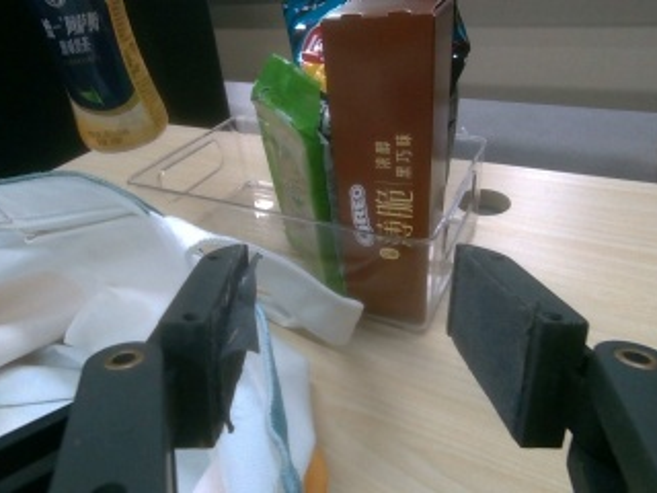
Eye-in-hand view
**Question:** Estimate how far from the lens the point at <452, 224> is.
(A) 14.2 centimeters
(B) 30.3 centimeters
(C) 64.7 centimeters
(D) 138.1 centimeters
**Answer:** (B)

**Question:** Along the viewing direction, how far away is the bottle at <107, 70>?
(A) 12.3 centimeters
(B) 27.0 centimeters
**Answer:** (B)

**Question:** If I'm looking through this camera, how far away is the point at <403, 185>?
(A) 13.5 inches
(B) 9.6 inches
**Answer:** (B)

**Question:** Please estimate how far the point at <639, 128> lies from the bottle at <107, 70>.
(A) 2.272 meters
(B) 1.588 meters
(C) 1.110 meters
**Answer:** (A)

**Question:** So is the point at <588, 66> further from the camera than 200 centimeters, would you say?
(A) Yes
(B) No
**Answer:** (B)

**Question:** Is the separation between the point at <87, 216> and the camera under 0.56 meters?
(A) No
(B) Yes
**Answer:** (B)

